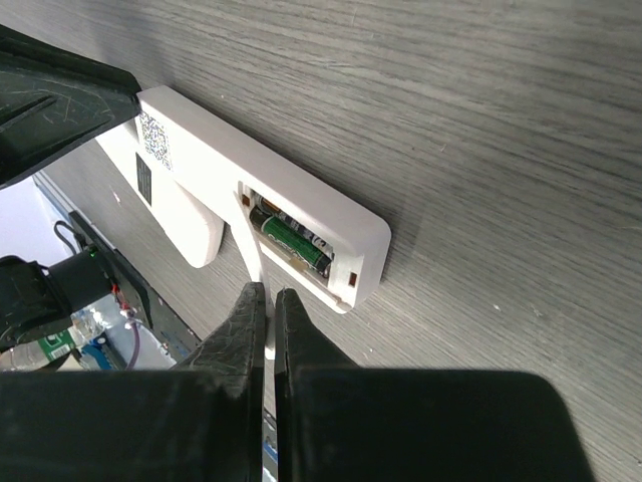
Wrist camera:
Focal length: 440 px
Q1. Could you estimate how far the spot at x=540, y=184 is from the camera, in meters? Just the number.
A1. 0.110

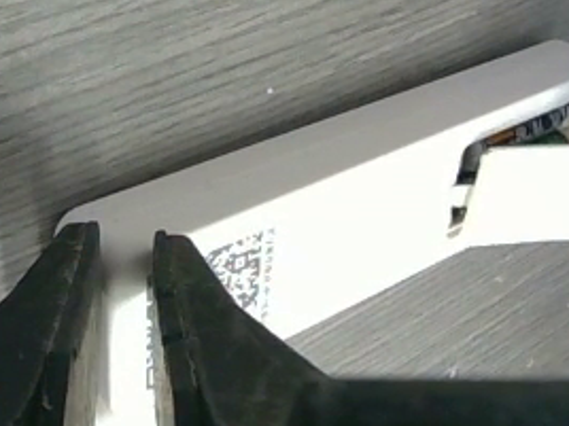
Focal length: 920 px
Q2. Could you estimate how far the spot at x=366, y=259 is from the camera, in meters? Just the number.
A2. 0.192

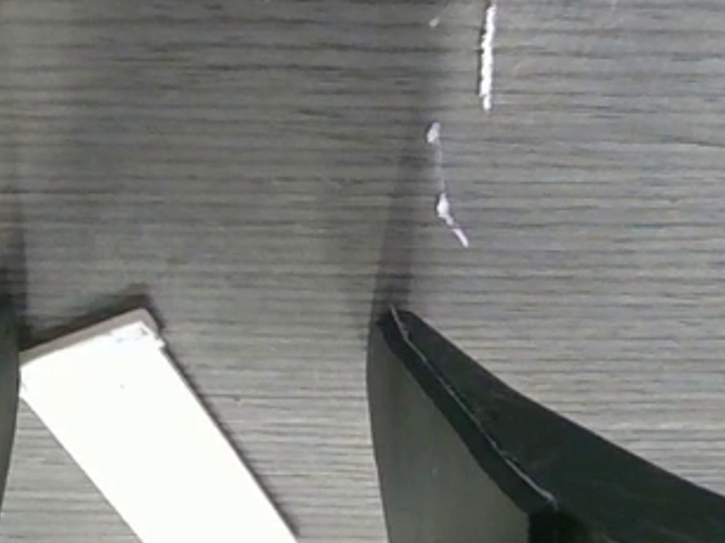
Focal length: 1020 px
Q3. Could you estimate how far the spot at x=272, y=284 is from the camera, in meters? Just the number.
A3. 0.147

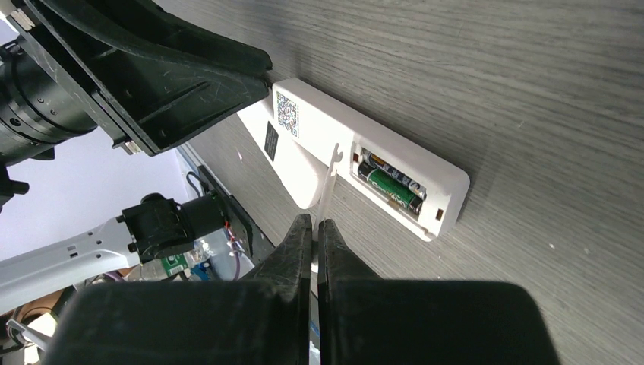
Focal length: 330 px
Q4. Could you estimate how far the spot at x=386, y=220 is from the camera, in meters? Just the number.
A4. 0.216

